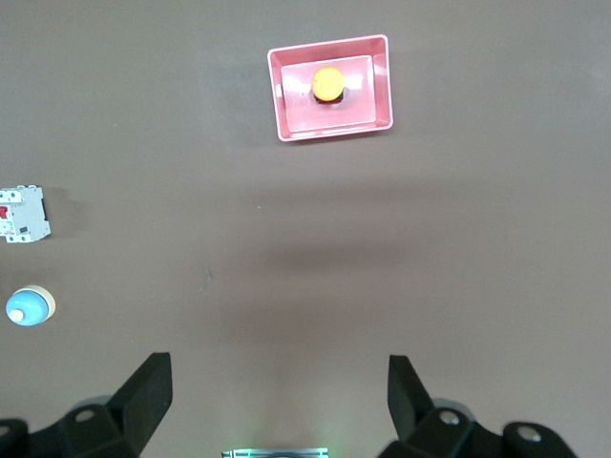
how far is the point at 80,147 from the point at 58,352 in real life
35.8 cm
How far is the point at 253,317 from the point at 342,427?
26.8 cm
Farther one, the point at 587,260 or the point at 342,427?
the point at 342,427
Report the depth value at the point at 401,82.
51.2 cm
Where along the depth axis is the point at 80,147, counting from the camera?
53.9 cm
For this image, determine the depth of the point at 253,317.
60.7 cm
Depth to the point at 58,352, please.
63.0 cm
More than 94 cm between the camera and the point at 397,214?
nope
